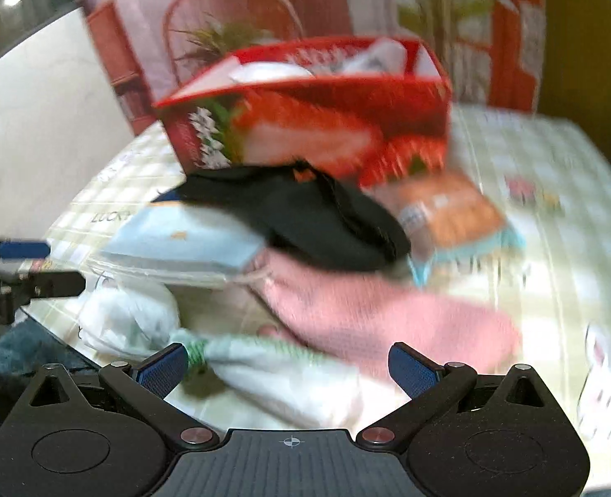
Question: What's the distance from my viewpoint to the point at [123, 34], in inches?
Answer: 26 in

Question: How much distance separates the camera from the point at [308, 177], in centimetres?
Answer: 26 cm

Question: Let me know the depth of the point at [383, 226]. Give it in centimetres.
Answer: 21 cm

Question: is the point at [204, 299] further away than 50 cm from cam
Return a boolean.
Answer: false

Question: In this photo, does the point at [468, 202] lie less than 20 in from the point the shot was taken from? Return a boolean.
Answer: true

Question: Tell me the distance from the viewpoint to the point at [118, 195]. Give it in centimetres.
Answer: 44 cm

